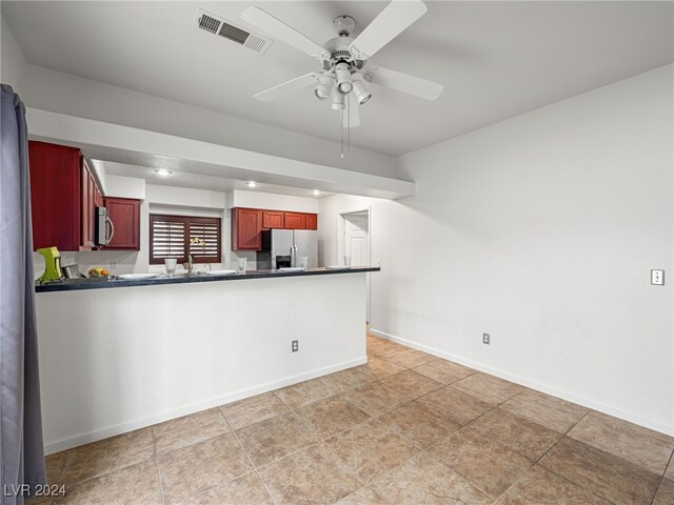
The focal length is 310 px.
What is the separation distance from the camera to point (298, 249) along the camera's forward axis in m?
5.94

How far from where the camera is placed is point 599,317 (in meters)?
2.65

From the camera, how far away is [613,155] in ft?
8.41

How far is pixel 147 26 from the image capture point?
1.87 m

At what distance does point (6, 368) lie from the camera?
1356 mm

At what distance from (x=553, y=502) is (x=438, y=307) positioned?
7.73 ft

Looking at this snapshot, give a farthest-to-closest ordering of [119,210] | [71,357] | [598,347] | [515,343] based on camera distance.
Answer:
1. [119,210]
2. [515,343]
3. [598,347]
4. [71,357]

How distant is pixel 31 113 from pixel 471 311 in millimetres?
4194

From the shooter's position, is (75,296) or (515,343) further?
(515,343)

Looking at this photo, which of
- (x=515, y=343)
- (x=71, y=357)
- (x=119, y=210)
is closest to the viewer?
(x=71, y=357)

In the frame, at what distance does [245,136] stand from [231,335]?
1.98 m

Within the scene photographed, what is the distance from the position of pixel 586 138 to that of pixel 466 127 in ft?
3.69

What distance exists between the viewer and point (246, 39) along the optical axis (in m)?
1.88

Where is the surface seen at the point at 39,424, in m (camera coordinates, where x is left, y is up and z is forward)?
(1.56, -0.90, 1.63)

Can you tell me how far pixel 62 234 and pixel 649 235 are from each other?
171 inches

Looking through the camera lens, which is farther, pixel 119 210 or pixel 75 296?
pixel 119 210

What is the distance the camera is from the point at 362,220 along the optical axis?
5.88m

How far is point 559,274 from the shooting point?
2.88 m

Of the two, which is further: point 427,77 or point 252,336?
point 252,336

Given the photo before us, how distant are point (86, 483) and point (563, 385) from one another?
145 inches

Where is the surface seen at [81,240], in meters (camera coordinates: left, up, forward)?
(1.94, 0.09, 2.36)

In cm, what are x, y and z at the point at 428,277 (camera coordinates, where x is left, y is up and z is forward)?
(-120, -32, 408)

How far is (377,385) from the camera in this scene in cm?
309
